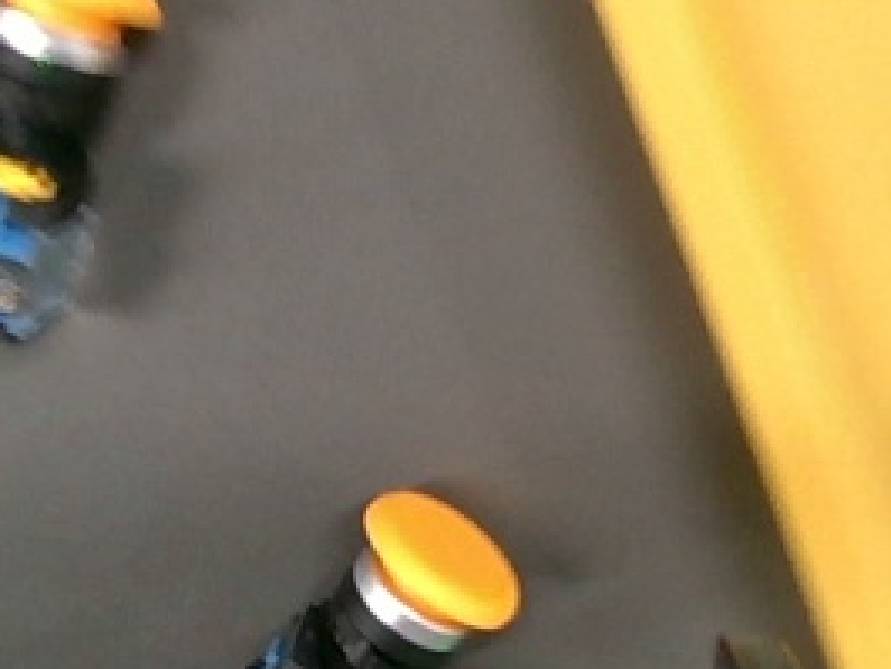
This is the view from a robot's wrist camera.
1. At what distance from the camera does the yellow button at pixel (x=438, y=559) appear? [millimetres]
approx. 280 mm
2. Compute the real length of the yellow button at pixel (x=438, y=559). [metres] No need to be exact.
approx. 0.04 m
